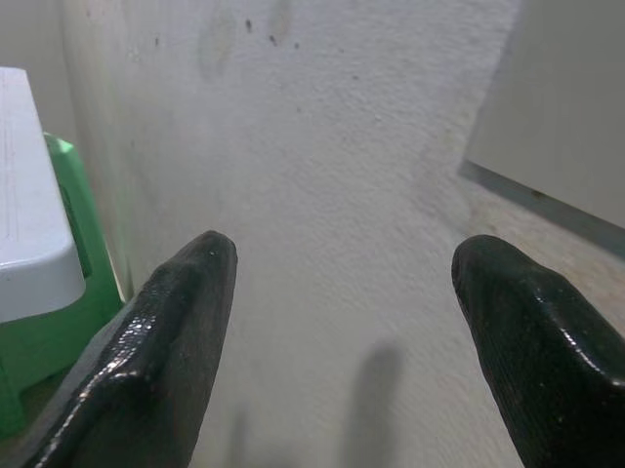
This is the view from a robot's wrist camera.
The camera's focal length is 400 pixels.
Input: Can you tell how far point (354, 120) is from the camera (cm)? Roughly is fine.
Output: 17 centimetres.
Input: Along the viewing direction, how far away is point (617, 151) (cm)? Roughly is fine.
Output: 9 centimetres.
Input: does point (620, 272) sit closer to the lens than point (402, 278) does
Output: Yes.
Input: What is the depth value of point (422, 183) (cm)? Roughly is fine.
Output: 15 centimetres.
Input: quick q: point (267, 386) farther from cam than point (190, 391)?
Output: Yes.
